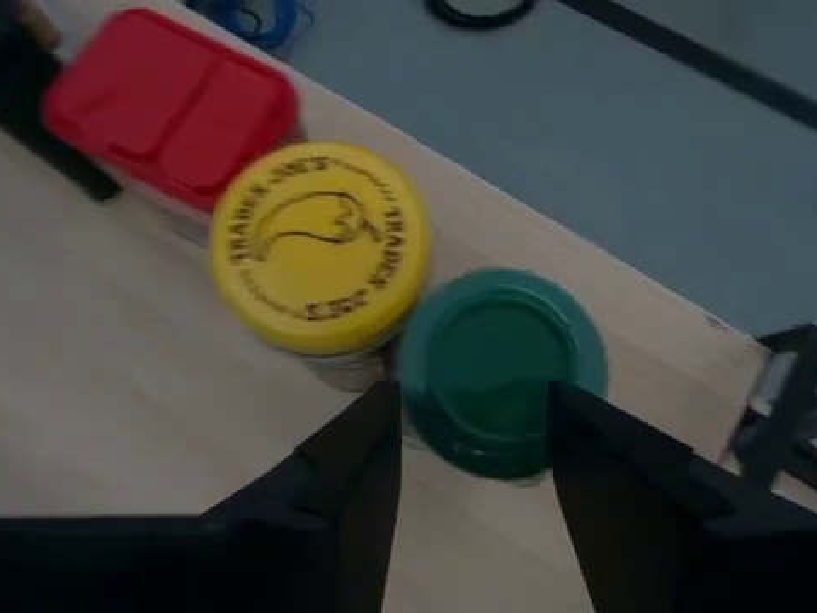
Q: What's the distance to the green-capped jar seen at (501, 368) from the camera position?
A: Roughly 111 mm.
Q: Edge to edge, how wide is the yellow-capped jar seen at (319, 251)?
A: Roughly 47 mm.
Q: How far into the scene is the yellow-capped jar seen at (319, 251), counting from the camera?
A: Roughly 118 mm.
